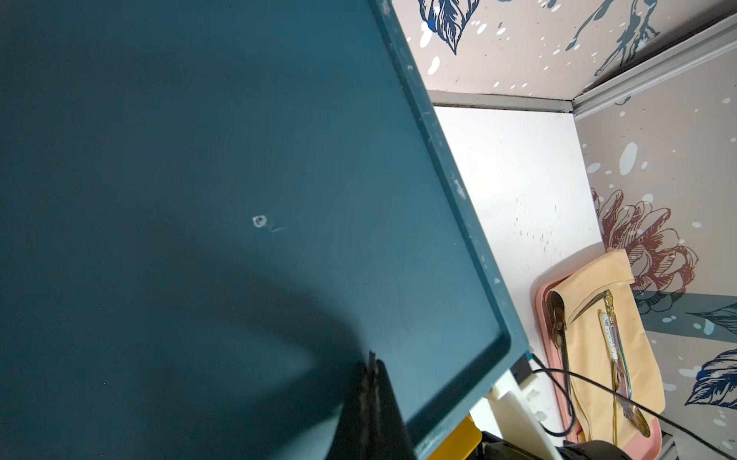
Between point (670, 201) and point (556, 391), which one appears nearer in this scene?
point (556, 391)

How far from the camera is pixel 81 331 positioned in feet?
0.227

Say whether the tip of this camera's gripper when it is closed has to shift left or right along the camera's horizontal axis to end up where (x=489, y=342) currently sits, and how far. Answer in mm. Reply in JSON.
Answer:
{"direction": "right", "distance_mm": 57}

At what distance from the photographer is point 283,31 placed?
4.01 inches

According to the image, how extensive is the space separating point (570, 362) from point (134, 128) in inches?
25.08

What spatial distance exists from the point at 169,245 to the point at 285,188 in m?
0.039

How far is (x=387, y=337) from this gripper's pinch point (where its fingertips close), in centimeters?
1.4

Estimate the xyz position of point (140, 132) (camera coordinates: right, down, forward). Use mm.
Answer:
(-70, -27, 79)

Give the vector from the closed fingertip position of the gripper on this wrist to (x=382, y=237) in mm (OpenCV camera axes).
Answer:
(7, -46, 12)

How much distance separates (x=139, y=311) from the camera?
0.074 metres

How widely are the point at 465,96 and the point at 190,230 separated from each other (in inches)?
20.55

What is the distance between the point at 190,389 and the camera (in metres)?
0.077

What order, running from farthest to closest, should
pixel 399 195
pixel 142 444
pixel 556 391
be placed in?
pixel 556 391
pixel 399 195
pixel 142 444

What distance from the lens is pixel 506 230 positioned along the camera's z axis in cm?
45.5

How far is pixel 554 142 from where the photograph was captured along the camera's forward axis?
1.790ft

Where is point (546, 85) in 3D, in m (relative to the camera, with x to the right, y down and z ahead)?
(0.386, -0.280, 0.553)

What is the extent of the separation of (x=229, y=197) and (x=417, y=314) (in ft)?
0.273

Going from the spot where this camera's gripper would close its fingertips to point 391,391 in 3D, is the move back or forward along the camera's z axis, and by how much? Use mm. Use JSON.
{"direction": "back", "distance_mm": 19}

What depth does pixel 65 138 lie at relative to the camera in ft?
0.238

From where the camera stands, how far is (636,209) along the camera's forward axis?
57.6 cm

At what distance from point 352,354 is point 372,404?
0.083 feet

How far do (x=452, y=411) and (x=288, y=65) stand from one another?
14.5 centimetres

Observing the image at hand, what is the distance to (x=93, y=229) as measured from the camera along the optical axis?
0.237ft

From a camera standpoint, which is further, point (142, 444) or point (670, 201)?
point (670, 201)

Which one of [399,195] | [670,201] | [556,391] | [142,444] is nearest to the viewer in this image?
[142,444]

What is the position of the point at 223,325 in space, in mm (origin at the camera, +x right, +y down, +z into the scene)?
(-45, 30, 82)

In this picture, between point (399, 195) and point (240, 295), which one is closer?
point (240, 295)
